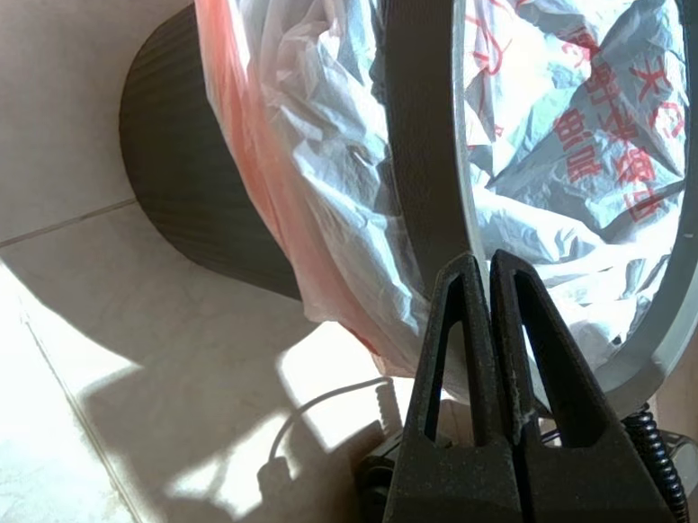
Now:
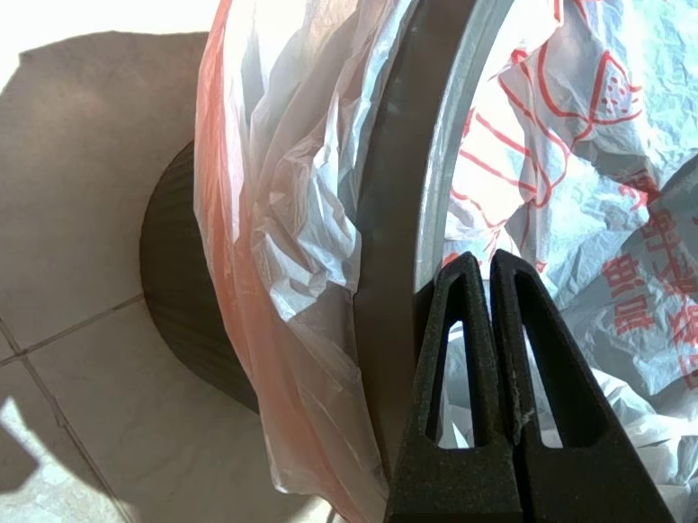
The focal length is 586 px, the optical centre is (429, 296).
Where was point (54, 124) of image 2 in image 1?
[36, 30]
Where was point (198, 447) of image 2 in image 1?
[154, 359]
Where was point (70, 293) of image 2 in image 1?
[41, 196]
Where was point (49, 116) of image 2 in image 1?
[31, 22]
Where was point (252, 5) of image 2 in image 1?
out of view
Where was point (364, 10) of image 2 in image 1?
out of view
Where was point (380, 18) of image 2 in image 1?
out of view
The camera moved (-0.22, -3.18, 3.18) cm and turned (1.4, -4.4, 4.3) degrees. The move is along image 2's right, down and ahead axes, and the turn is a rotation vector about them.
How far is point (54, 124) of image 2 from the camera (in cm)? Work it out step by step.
Same point in image 1: (36, 30)
Lens distortion: small
Corrected for the turn = (36, 30) rotated by (-1.4, 4.4, -4.3) degrees = (85, 86)
Shift in y = 86 - 124 = -38 px
Pixels from centre = 86 - 296 = -210 px
Depth = (focal length * move down - pixels from centre * move ahead) / shift = (586 * (-3.18) - (-210) * 3.18) / (-38) = (-1863.48 - (-667.8)) / (-38) = -1195.68 / (-38) = 31.5 cm
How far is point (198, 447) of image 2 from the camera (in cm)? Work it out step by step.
Same point in image 1: (154, 359)
Lens distortion: small
Corrected for the turn = (154, 359) rotated by (-1.4, 4.4, -4.3) degrees = (212, 390)
Shift in y = 390 - 447 = -57 px
Pixels from centre = 390 - 296 = 94 px
Depth = (focal length * move down - pixels from centre * move ahead) / shift = (586 * (-3.18) - 94 * 3.18) / (-57) = (-1863.48 - 298.92) / (-57) = -2162.4 / (-57) = 37.9 cm
